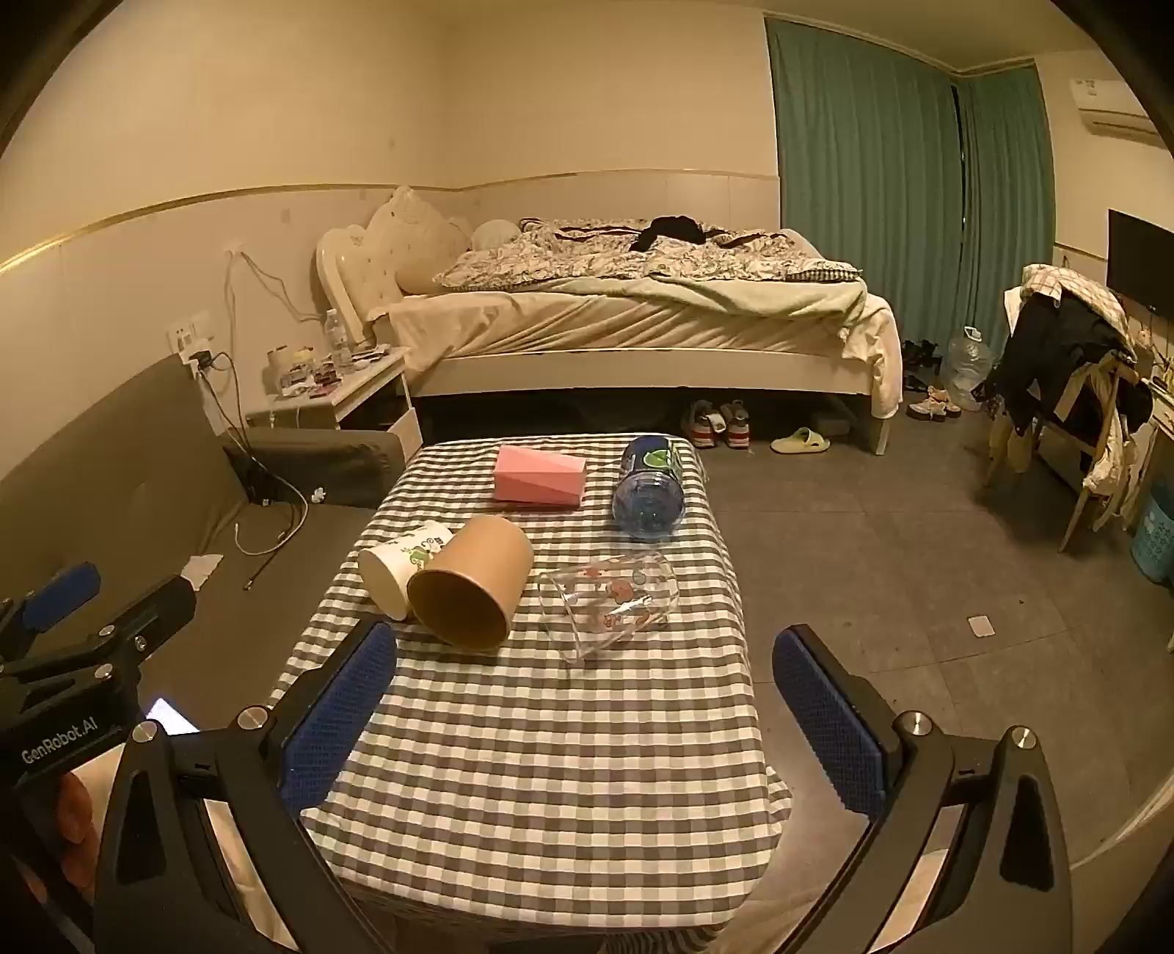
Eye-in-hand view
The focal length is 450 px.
the blue cup at (651, 485) z distance from camera - 17 inches.
approx. length of the pink cup at (540, 478) - 4 inches.
the pink cup at (540, 478) distance from the checkered table at (529, 771) - 12 inches.
